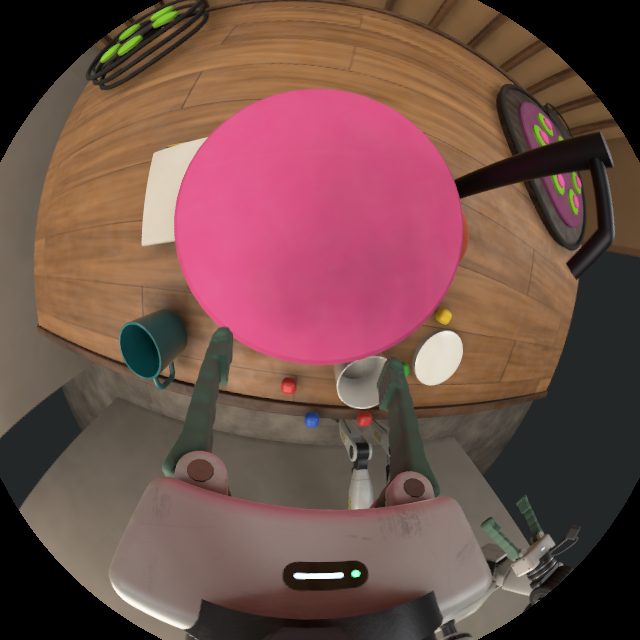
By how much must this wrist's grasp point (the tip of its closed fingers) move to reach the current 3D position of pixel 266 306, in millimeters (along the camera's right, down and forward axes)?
(-50, -48, 60)

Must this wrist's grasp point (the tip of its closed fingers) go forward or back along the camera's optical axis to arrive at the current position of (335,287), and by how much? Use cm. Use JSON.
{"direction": "forward", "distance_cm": 5.9}

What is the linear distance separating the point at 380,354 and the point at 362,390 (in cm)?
8.8

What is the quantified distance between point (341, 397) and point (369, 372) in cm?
10.3

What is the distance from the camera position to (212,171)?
0.185 metres

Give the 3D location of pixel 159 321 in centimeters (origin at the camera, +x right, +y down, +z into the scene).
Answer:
(-26.1, 0.2, 28.2)

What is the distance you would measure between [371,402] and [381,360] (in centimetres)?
7.5

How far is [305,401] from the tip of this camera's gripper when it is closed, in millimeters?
264

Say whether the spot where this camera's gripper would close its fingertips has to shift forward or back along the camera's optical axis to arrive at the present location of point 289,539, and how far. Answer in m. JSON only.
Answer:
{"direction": "back", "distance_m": 0.143}

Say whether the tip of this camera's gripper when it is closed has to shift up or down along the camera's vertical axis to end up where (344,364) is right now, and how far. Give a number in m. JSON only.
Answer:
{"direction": "down", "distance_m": 0.030}

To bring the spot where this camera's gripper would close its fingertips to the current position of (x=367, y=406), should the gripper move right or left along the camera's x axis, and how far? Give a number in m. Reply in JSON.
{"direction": "right", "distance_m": 0.084}

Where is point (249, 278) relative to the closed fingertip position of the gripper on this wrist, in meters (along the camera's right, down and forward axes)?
(-0.068, -0.078, 0.050)

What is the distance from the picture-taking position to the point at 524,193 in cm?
30.7

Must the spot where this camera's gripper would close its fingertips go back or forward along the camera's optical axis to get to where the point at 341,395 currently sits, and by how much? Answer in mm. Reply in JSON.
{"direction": "forward", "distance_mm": 137}

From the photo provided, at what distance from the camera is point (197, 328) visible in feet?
1.146

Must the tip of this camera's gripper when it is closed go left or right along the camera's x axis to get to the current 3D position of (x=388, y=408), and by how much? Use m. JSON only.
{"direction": "right", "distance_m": 0.059}

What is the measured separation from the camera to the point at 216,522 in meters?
0.030

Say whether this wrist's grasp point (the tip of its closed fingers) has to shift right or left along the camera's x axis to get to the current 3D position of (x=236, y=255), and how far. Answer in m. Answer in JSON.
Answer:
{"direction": "left", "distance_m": 0.082}

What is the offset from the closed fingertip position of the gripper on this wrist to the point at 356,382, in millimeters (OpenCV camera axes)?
(76, 80, 202)

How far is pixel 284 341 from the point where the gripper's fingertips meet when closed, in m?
0.079
